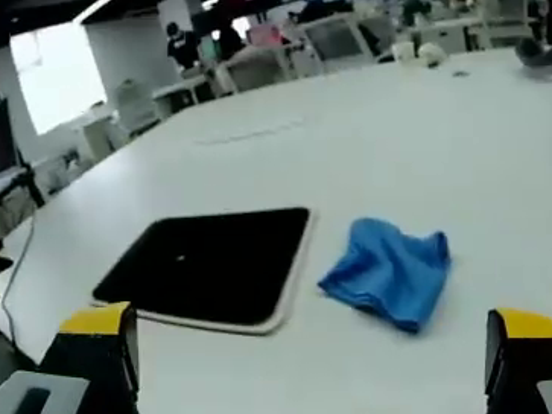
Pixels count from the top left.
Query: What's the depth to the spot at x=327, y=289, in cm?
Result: Its depth is about 22.8 centimeters.
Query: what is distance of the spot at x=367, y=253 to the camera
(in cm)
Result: Estimated at 22.8 centimeters.
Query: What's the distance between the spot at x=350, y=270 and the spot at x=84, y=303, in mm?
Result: 280 millimeters
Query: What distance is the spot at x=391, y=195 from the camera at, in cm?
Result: Roughly 31.4 centimeters from the viewpoint.
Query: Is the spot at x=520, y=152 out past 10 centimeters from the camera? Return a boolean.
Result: true
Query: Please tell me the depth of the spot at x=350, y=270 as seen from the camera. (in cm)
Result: Looks like 22.6 centimeters.
